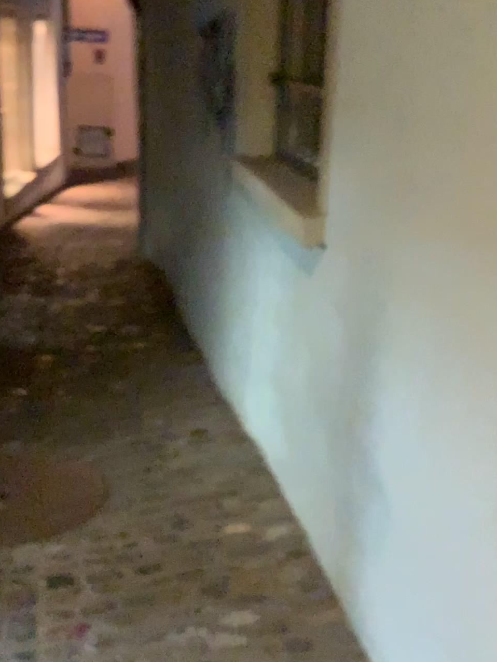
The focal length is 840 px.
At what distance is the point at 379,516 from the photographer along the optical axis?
2076 mm

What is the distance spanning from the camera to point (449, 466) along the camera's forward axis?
1.65m

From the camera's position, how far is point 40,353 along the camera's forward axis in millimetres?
4400

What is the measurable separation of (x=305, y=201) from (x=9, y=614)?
5.19ft

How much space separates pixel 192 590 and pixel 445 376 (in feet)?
3.63

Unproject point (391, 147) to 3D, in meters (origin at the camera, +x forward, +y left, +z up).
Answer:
(1.98, -0.34, 0.44)

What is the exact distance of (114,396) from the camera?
153 inches

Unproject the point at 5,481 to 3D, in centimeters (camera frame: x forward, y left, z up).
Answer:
(304, 86, -54)

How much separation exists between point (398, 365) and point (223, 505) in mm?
1154

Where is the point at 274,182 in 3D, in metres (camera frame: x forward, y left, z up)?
(3.06, -0.10, 0.55)

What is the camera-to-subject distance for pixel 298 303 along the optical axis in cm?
299

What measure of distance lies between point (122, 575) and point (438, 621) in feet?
3.52

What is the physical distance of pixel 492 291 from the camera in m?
1.46

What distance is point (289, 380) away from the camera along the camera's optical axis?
3.07 metres

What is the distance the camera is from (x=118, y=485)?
303cm

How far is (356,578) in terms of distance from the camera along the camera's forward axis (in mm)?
2276
